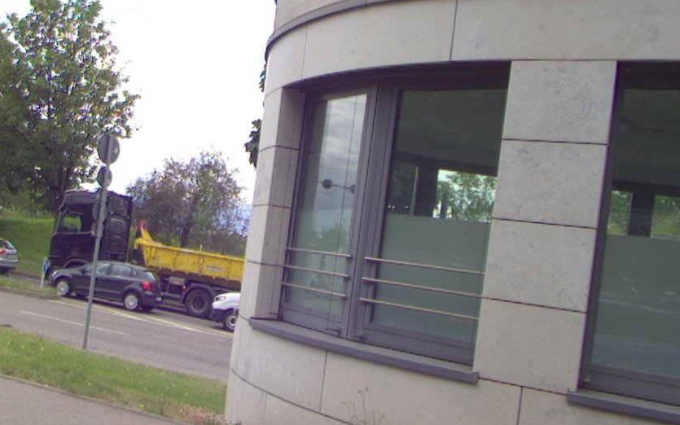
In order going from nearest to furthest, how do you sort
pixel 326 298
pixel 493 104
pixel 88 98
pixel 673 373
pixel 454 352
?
1. pixel 673 373
2. pixel 454 352
3. pixel 326 298
4. pixel 493 104
5. pixel 88 98

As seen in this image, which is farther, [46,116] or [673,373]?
[46,116]

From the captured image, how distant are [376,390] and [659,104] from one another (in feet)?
11.3

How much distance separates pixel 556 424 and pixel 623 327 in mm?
725

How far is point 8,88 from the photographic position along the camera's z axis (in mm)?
30081

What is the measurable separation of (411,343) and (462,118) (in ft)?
11.3

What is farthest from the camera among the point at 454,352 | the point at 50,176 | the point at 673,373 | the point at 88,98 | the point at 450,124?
the point at 50,176

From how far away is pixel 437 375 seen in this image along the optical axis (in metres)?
5.54

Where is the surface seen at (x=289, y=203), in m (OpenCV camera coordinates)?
(-0.46, -0.08, 7.08)

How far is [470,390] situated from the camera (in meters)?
5.47

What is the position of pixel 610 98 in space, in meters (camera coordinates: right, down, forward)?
(1.60, -0.66, 5.35)

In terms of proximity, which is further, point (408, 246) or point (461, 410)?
point (408, 246)

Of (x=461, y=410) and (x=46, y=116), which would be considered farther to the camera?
(x=46, y=116)

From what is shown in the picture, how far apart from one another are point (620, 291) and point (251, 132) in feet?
27.1

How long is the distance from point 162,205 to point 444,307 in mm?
33712

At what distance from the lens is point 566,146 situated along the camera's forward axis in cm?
540

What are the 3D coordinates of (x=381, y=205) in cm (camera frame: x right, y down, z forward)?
(29, -5, 621)

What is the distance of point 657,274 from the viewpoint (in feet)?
17.8

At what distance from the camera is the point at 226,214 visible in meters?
42.4

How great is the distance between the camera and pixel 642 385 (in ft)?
17.6

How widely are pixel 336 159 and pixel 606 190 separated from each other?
469 centimetres

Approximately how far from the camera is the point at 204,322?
2650 cm

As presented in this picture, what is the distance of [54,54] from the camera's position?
29634 mm
